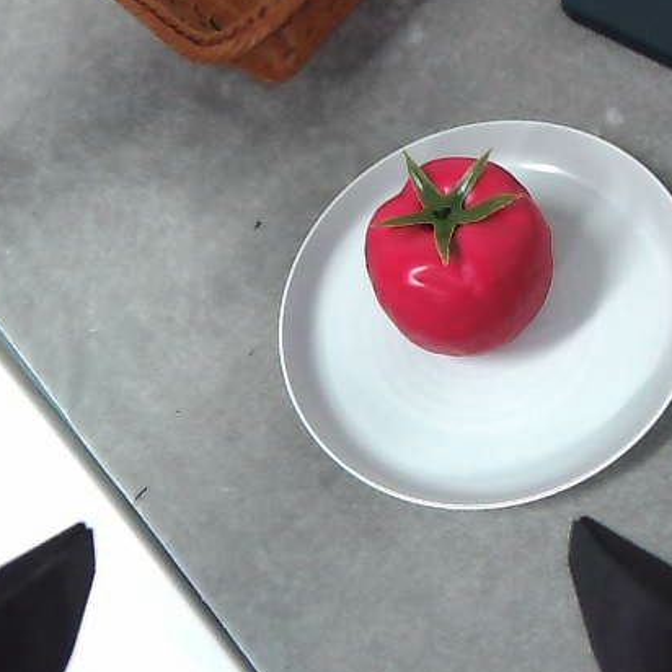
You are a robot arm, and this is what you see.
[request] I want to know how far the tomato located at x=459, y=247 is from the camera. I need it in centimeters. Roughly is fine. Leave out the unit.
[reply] 28
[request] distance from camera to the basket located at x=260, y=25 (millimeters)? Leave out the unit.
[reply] 373
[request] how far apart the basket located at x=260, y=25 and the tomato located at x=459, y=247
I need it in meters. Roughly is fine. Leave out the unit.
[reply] 0.18
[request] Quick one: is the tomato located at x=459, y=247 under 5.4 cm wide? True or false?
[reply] false
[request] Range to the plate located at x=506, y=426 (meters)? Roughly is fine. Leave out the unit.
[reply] 0.32
